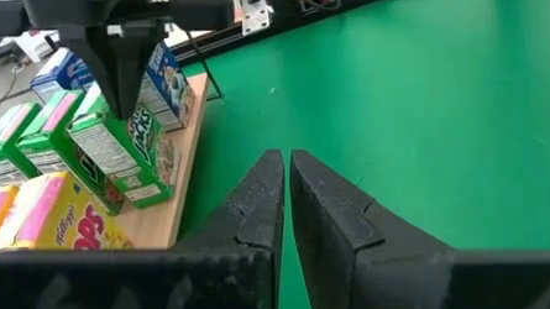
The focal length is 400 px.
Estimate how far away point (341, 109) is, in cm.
49.3
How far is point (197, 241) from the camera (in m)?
0.060
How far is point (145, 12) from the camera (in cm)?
29.8
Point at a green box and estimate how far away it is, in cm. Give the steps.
Location: (129, 147)
Endpoints: (85, 98), (172, 192)
Apparent span = sqrt((172 - 85)^2 + (192 - 98)^2) = 128 px
Actual span ≈ 12.9 cm
Depth = focal length * actual span / apparent span = 400 * 12.9 / 128 = 40.3 cm
